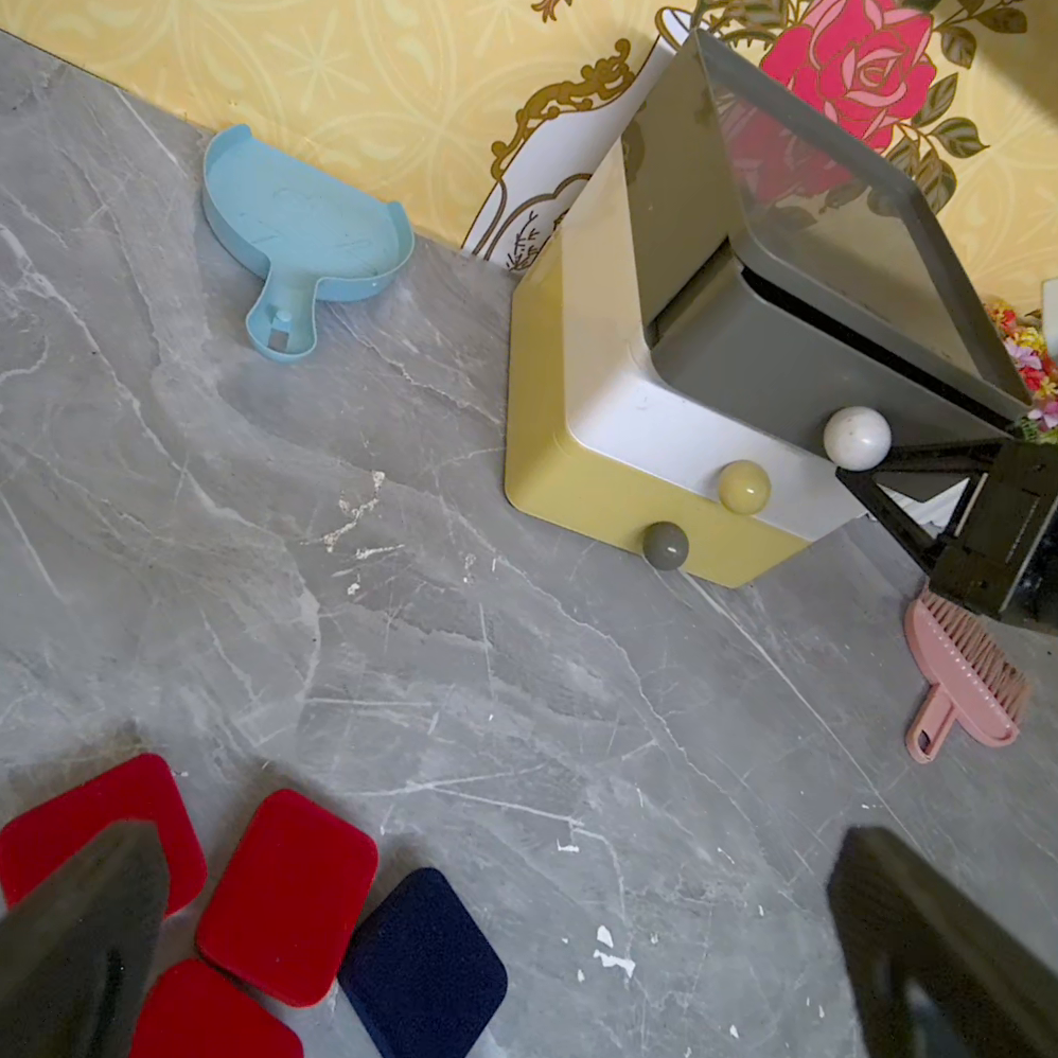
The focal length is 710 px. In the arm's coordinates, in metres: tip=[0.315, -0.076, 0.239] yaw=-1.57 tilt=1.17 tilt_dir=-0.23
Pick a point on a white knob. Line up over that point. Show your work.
White knob: pixel (859, 439)
Spot straight below the gripper: (194, 967)
Gap right in the image ~ 0.239 m
Gap up in the image ~ 0.201 m
Image right, in the arm's axes = (cos(yaw), sin(yaw)) = (cos(-1.57), sin(-1.57)) = (0.001, -1.000)
Image up, in the arm's axes = (-sin(yaw), cos(yaw)) = (1.000, 0.001)
Move = gap right * image right + gap up * image up = 0.239 * (0.001, -1.000) + 0.201 * (1.000, 0.001) = (0.201, -0.239) m
New position = tip + move = (0.315, -0.076) + (0.201, -0.239) = (0.516, -0.315) m
Length of the move = sqrt(0.201**2 + (-0.239)**2) = 0.312 m
Lined up already (within 0.02 m)? 0.312 >= 0.02, so no
